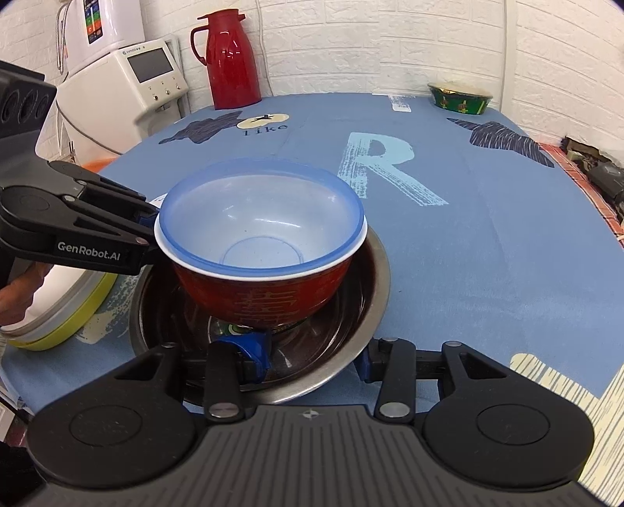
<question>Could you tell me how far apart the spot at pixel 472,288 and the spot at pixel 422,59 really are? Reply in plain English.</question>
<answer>Straight-line distance, the spot at pixel 472,288 to the spot at pixel 422,59: 27 in.</answer>
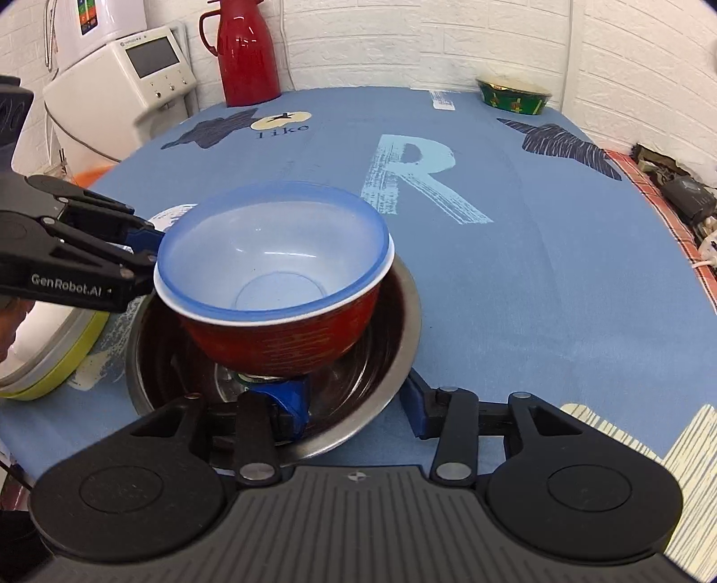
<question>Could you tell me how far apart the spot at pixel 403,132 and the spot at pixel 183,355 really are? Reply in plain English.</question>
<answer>Straight-line distance, the spot at pixel 403,132 to the spot at pixel 183,355: 16 in.</answer>
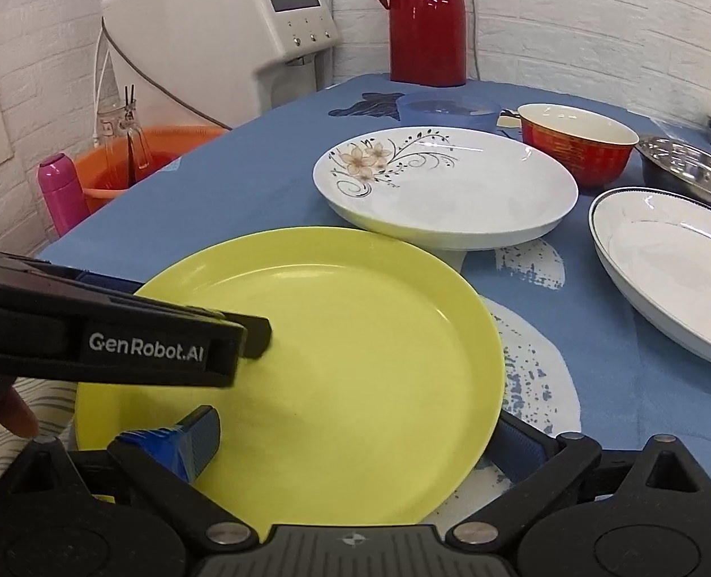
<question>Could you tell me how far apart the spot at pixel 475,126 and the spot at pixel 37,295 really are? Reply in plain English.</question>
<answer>Straight-line distance, the spot at pixel 475,126 to the spot at pixel 37,295: 14 in.</answer>
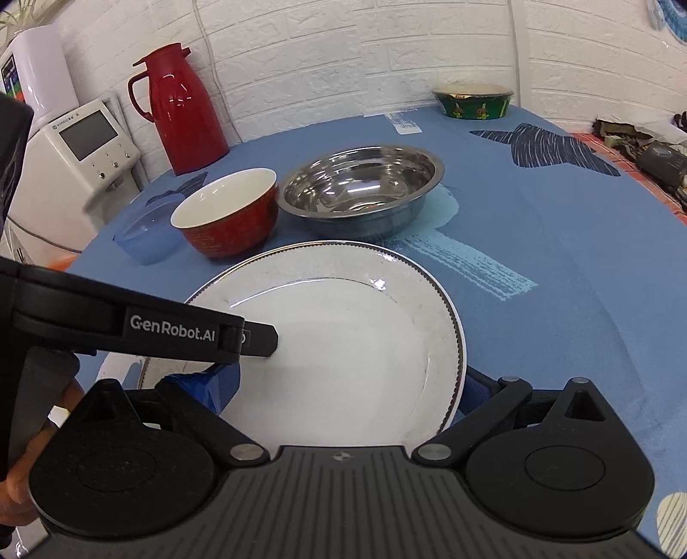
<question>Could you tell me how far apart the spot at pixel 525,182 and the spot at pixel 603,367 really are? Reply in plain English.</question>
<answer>Straight-line distance, the spot at pixel 525,182 to the spot at pixel 603,367: 9 in.</answer>
